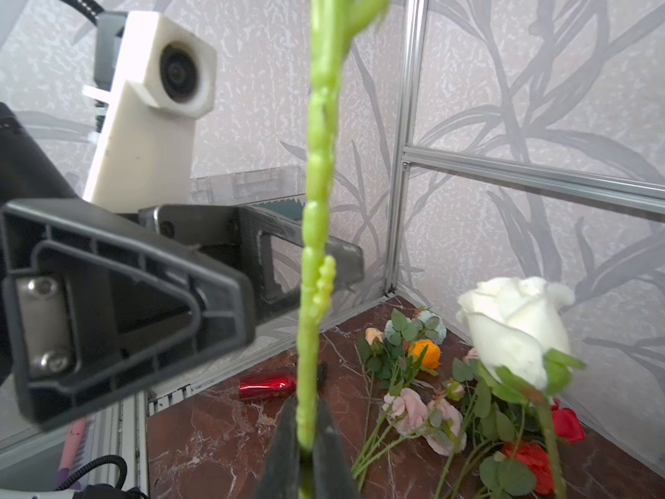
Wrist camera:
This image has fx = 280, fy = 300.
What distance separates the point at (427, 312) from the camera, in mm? Around 719 millimeters.
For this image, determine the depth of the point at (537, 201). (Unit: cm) Around 57.1 centimeters.
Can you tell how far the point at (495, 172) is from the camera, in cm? Around 58.3 centimeters.
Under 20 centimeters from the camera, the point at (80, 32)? No.
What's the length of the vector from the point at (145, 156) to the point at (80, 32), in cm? Around 43.6 centimeters.
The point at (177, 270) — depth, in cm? Around 6.7 centimeters.
